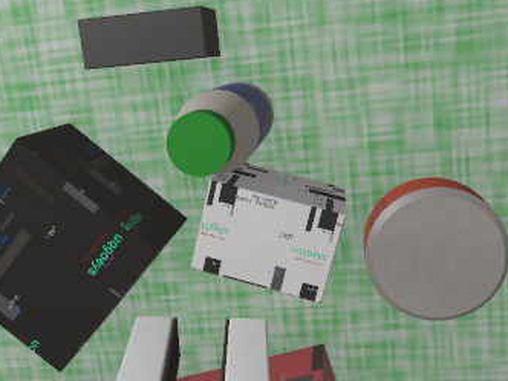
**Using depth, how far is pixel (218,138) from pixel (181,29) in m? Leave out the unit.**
0.10

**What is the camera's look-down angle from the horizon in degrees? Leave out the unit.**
74

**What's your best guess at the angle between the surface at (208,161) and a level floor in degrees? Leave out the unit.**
0

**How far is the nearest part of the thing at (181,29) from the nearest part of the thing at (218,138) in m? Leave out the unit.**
0.02

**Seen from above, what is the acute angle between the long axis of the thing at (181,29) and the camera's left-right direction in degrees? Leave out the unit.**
6

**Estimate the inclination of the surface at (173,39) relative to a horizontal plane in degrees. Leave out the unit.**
0

